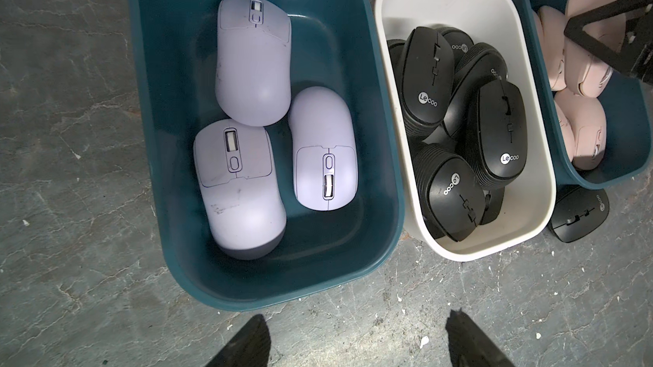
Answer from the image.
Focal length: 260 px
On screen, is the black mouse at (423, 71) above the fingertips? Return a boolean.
True
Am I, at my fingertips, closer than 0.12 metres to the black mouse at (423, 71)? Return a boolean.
False
